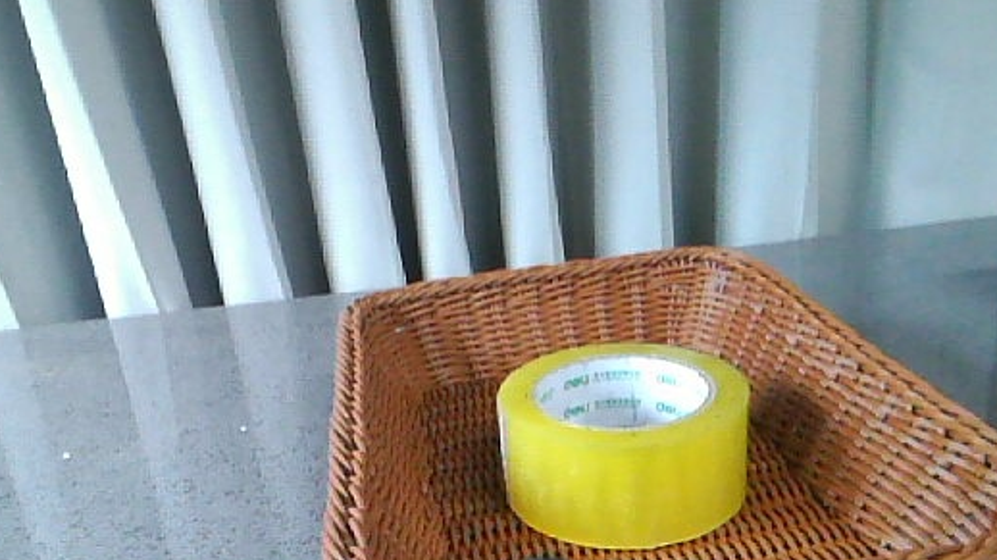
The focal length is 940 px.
A gripper closing on the tape needs an opening of about ten centimetres.
The depth of the tape is thirty-eight centimetres.
